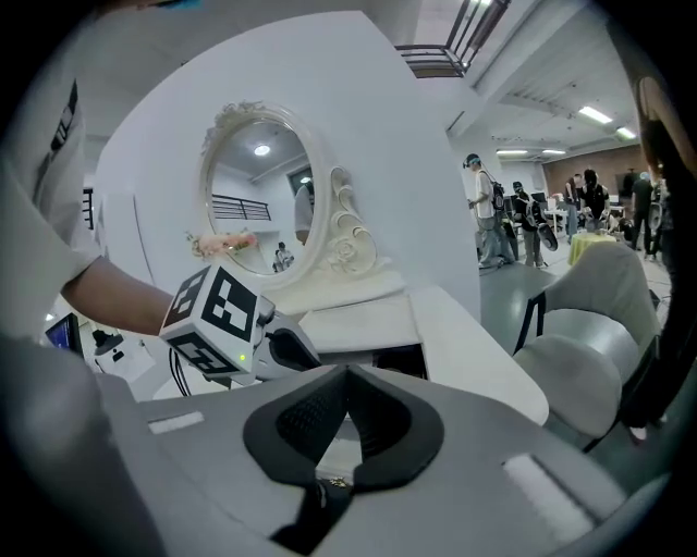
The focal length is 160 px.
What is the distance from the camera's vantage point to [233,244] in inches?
19.25

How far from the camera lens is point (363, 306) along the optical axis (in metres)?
0.355

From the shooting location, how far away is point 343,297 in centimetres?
40.5

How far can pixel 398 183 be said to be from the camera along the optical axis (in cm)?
43.9

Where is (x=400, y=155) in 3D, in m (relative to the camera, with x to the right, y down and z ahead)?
(0.153, -0.381, 0.412)

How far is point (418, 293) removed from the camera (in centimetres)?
49.6

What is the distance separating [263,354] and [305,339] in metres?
0.078

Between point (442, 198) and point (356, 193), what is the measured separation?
267 mm

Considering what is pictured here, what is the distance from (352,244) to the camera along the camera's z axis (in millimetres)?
466

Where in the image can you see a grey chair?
(594, 354)

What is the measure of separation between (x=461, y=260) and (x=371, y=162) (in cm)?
42.0

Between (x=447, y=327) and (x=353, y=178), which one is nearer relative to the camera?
(x=447, y=327)

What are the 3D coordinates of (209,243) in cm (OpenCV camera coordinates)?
(-44.6, -12.3, 42.8)

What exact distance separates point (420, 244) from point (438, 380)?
16.53 inches

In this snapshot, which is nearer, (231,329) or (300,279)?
(231,329)

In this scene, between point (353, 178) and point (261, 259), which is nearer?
point (353, 178)

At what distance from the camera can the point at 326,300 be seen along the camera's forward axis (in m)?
0.431

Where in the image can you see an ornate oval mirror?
[256, 196]

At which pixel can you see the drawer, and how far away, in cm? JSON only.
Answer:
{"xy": [400, 356], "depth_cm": 24.1}

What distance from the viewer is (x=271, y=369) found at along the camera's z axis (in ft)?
0.546
